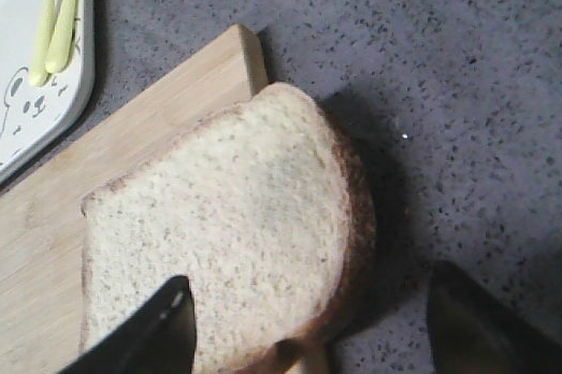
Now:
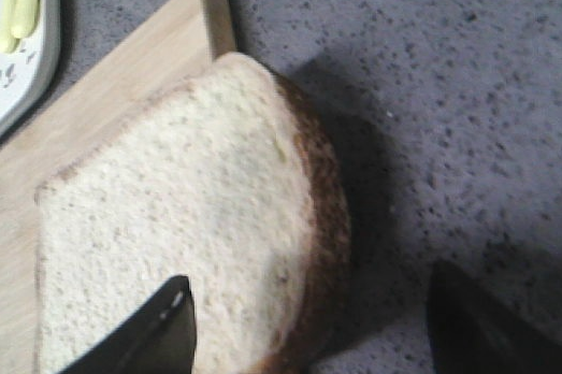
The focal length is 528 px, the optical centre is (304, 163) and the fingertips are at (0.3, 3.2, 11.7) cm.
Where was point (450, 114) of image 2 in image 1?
[456, 134]
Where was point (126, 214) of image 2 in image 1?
[176, 216]
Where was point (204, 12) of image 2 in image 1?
[244, 52]
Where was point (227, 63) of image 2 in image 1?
[273, 91]
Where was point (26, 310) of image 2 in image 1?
[61, 312]
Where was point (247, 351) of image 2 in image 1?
[291, 319]
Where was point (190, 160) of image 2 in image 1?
[238, 169]
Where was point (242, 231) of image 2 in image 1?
[286, 223]
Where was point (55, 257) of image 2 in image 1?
[102, 258]
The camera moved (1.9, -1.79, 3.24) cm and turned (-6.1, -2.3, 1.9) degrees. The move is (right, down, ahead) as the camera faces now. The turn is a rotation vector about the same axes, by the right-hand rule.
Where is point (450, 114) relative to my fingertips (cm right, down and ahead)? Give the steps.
Same point in image 1: (456, 134)
Lens distortion: small
With the camera's turn undone = (456, 134) rotated by (6.1, 2.3, -1.9) degrees = (479, 71)
Disparity in y = 71 - 114 = -43 px
Pixels from centre = 71 - 163 = -92 px
Depth = (focal length · move down - pixels from centre · move ahead) / disparity = (528 · (-1.79) - (-92) · 3.24) / (-43) = (-945.12 - (-298.08)) / (-43) = -647.04 / (-43) = 15.0 cm
Right of the camera = (x - centre x) · depth / focal length = (450 - 304) · 15.0 / 528 = 4.1 cm
Down from the camera = (y - centre y) · depth / focal length = (114 - 163) · 15.0 / 528 = -1.4 cm
From the fingertips = (right, down, depth) - fingertips = (4.1, -1.4, 15.0) - (0.3, 3.2, 11.7) = (3.8, -4.6, 3.3) cm
If I closed now, would that point be between the fingertips? no
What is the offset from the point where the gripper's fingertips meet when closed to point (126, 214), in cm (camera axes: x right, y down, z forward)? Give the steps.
Same point in image 1: (176, 216)
Lens distortion: small
With the camera's turn undone = (176, 216) rotated by (6.1, 2.3, -1.9) degrees = (200, 163)
Disparity in x = 200 - 126 = 74 px
Pixels from centre = 200 - 304 = -104 px
Depth = (focal length · move right - pixels from centre · move ahead) / disparity = (528 · 1.9 - (-104) · 3.24) / 74 = (1003.2 - (-336.96)) / 74 = 1340.16 / 74 = 18.1 cm
Right of the camera = (x - centre x) · depth / focal length = (126 - 304) · 18.1 / 528 = -6.1 cm
Down from the camera = (y - centre y) · depth / focal length = (214 - 163) · 18.1 / 528 = 1.7 cm
From the fingertips = (right, down, depth) - fingertips = (-6.1, 1.7, 18.1) - (0.3, 3.2, 11.7) = (-6.4, -1.5, 6.4) cm
If I closed now, would that point be between the fingertips? no
